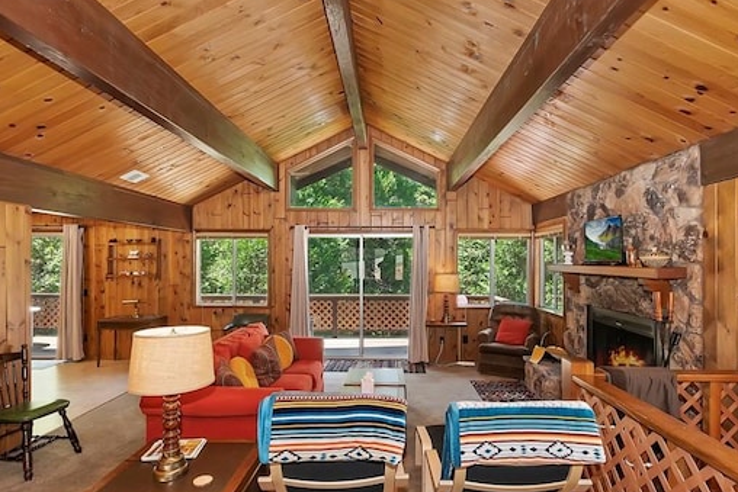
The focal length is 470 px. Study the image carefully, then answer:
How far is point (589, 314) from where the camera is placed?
215 inches

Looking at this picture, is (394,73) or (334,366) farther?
(334,366)

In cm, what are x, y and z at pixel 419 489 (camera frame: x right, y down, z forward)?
(36, 172, 332)

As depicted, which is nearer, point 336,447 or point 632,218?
point 336,447

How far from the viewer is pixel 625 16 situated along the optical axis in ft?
6.03

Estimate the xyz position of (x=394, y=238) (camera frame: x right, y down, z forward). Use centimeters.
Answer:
(43, -12, 790)

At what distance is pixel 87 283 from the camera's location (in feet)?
25.3

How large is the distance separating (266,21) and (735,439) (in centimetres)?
441

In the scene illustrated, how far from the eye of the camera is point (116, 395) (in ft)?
18.5

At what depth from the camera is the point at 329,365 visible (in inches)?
280

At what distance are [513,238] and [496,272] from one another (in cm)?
61

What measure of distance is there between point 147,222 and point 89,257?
232 cm

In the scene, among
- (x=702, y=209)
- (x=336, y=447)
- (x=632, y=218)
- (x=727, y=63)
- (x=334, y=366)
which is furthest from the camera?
(x=334, y=366)

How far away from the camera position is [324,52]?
4.45 m

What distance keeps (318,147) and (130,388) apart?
19.0 ft

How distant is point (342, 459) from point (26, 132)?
11.4ft

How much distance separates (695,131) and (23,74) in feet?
14.8

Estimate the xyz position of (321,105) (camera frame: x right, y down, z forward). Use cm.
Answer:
(-58, -173, 584)

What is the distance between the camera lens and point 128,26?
2.81 metres

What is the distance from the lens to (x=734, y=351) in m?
3.23

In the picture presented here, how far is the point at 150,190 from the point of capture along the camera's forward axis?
6.13 m

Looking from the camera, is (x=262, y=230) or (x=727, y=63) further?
(x=262, y=230)

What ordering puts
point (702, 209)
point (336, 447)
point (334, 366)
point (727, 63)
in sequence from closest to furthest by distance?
point (336, 447), point (727, 63), point (702, 209), point (334, 366)
